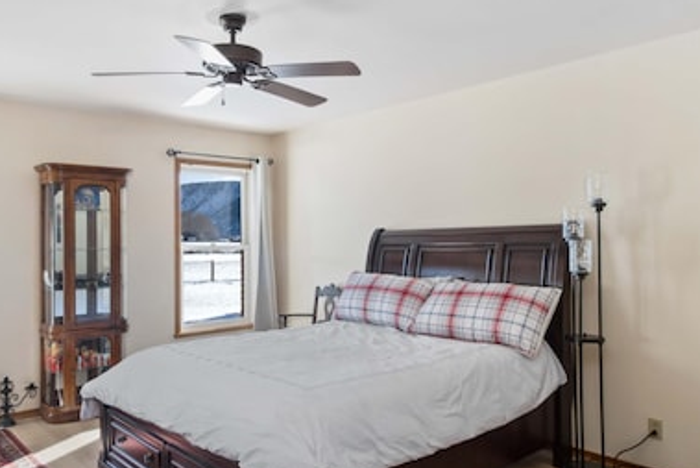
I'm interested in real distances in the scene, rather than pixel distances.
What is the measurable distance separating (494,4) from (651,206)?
1.52 m

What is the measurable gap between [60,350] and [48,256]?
28.9 inches

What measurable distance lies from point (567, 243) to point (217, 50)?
232 centimetres

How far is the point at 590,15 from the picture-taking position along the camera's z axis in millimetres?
3019

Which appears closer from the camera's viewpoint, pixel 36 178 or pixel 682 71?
pixel 682 71

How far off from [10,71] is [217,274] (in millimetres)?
2646

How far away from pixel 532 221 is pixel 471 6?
1.58m

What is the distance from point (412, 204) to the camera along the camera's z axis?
465cm

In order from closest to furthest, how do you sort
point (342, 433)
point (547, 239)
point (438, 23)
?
point (342, 433) → point (438, 23) → point (547, 239)

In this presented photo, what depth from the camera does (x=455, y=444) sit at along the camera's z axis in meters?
2.70

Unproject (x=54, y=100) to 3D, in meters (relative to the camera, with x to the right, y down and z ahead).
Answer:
(-2.28, -1.02, 4.27)

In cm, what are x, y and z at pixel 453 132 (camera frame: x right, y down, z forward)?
(77, -76, 439)

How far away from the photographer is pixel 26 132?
4.33 m

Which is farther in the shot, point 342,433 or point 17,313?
point 17,313

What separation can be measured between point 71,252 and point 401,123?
2.83 m

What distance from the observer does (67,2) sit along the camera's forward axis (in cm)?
264

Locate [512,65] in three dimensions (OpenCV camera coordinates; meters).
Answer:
(1.04, -1.08, 3.81)

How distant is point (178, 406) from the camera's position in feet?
7.80

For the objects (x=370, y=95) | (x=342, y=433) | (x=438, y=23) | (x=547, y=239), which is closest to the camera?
(x=342, y=433)

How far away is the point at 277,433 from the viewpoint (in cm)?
199

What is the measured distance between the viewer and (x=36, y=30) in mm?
2937

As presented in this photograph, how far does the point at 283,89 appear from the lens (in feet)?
10.1

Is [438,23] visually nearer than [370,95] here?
Yes
